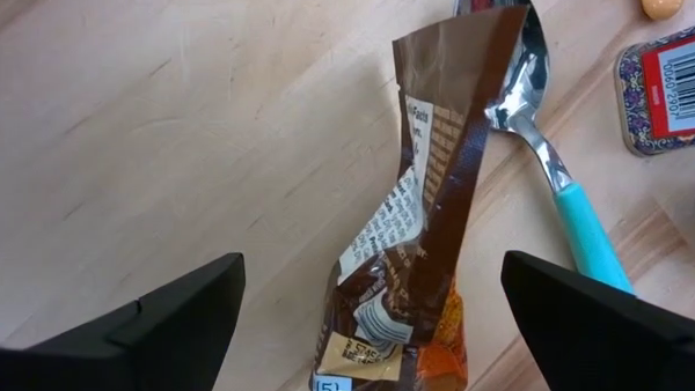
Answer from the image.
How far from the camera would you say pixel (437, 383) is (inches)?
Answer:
4.3 in
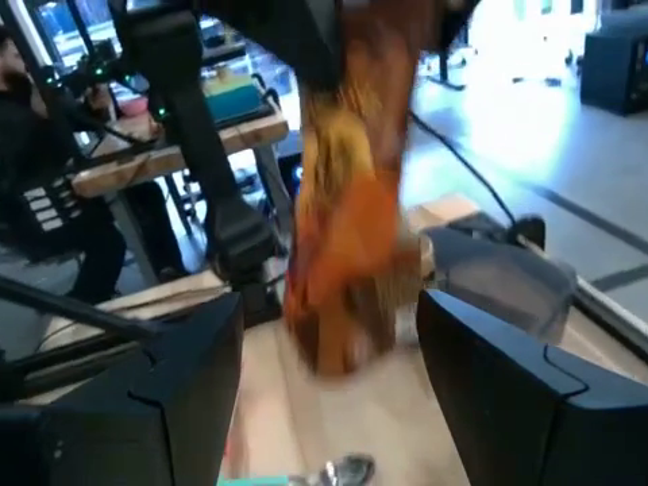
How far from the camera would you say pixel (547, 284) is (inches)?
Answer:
20.6 in
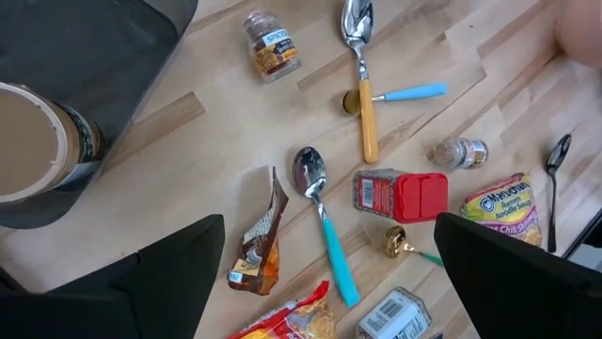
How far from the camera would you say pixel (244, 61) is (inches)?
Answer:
11.9 in
